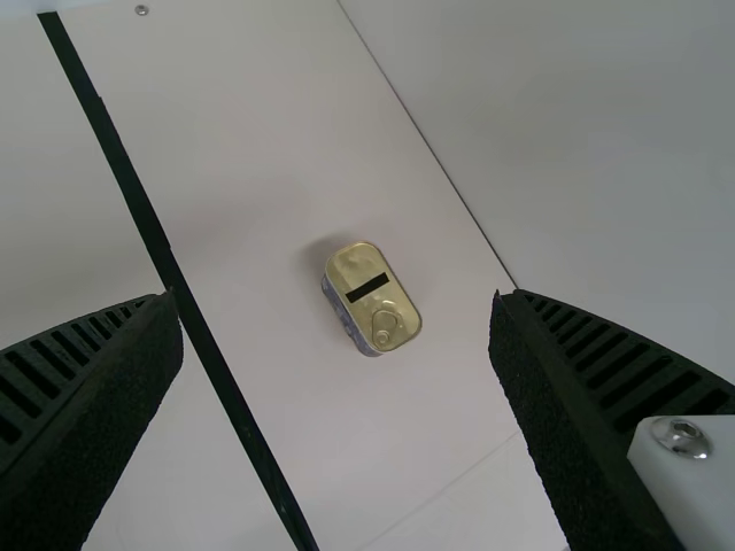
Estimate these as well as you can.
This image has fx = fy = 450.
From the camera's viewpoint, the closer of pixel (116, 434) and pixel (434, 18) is pixel (116, 434).
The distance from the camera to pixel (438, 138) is 512 mm.
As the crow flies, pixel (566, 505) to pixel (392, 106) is 517 mm.
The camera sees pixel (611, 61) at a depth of 319 mm.
